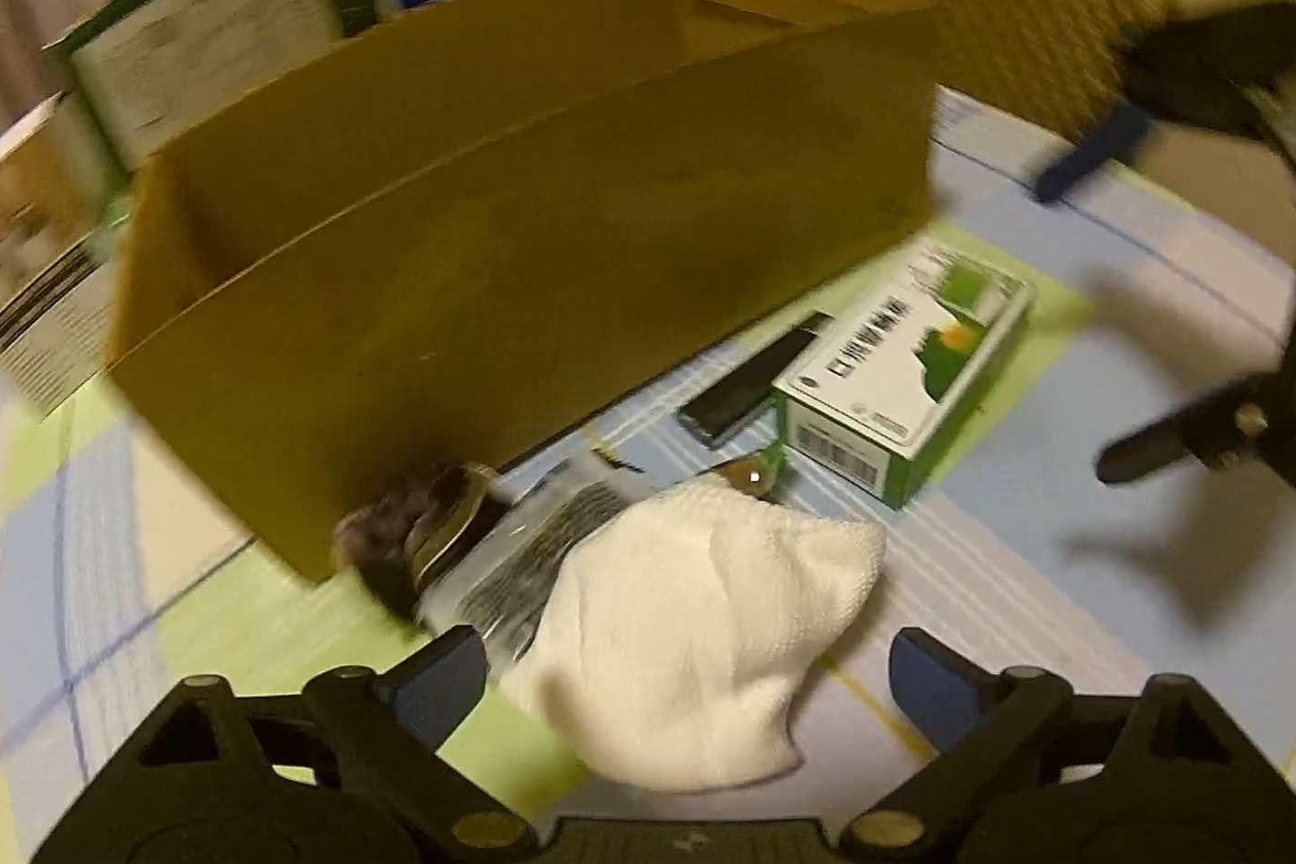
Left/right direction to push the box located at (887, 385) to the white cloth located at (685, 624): left.
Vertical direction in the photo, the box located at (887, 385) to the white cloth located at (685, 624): down.
